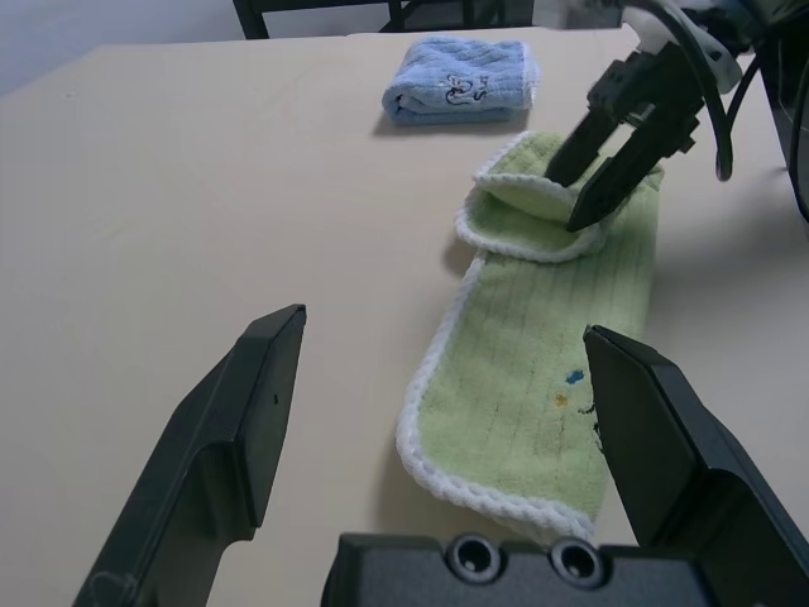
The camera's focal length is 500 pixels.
Q: Guess the length of the small light-blue towel at (450, 79). No need to be exact.
A: I'd guess 14 cm.
Q: How far does the small light-blue towel at (450, 79) sit from the green towel at (498, 433)? No need to be exact.
A: They're about 35 cm apart.
Q: please estimate depth for the green towel at (498, 433)
No need to be exact.
A: That's 26 cm.
